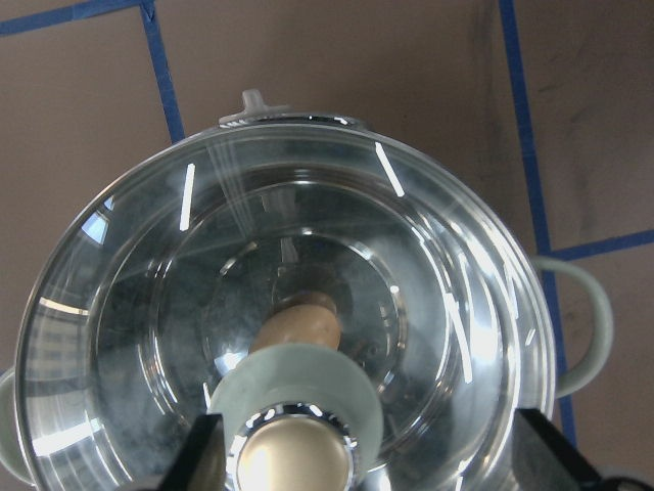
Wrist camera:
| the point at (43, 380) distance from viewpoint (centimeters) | 20 |
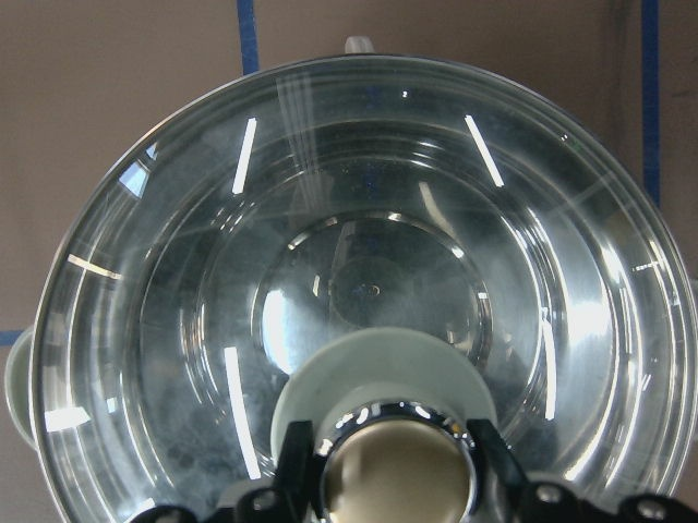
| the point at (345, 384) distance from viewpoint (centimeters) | 15 |
